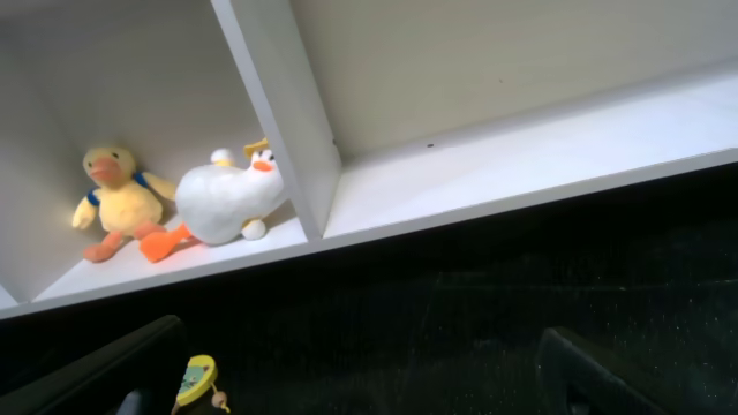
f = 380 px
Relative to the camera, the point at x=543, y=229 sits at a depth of 38.1 centimetres.
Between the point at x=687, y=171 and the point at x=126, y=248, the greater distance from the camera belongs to the point at x=126, y=248.
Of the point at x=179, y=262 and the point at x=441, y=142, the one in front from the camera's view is the point at x=179, y=262.
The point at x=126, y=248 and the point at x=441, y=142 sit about 38.2 centimetres from each other.
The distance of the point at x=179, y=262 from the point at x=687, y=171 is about 43.1 centimetres.
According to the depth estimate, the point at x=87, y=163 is 41.7 centimetres from the camera.
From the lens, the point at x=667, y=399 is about 6.5 centimetres away.
